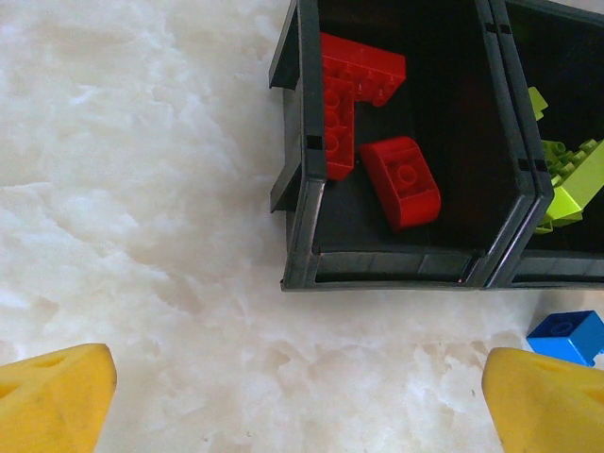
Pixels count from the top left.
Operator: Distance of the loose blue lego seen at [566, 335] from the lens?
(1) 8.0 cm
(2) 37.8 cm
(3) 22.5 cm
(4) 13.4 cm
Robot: (3)
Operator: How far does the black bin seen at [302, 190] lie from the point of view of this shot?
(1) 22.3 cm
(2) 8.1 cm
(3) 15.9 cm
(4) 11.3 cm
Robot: (3)
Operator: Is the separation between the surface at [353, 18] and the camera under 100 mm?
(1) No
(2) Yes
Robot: (1)
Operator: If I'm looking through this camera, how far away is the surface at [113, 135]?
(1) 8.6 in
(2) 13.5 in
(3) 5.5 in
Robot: (1)
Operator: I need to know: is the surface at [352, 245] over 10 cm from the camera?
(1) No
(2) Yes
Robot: (2)
